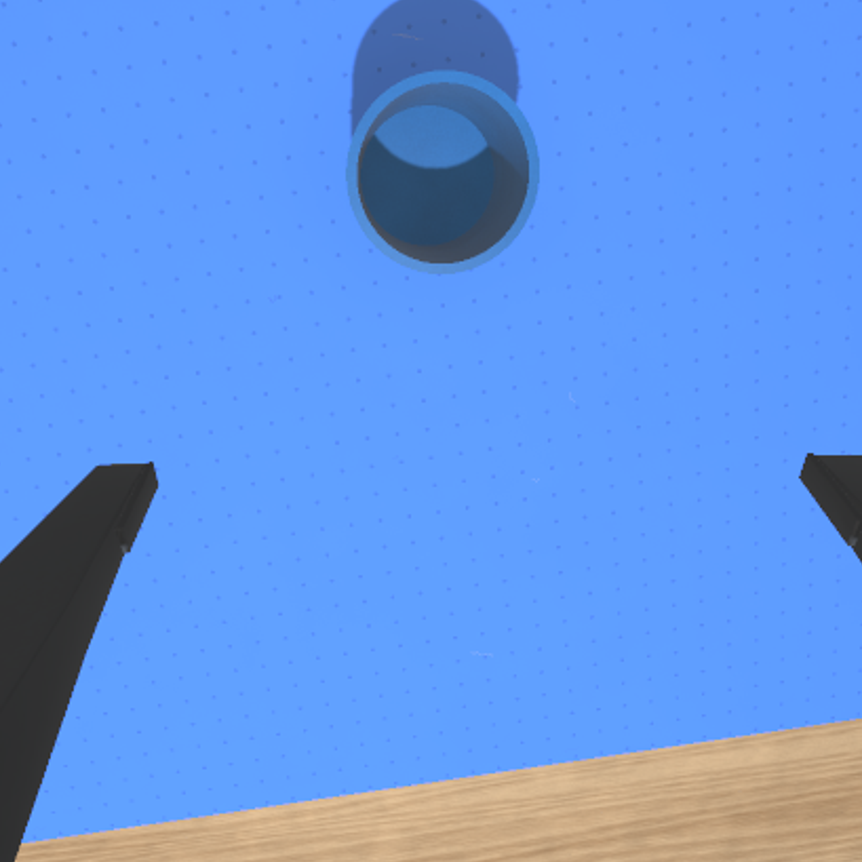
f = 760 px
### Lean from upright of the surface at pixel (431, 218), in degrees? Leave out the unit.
90

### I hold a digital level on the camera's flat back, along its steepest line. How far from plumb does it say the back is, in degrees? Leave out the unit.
71

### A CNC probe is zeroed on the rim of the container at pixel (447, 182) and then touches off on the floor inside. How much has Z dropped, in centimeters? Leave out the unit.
5.4

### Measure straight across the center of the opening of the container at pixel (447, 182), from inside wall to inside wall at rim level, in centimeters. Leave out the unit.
5.3

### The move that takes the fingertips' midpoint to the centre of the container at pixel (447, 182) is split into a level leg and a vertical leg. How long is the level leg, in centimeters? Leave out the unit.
4.3

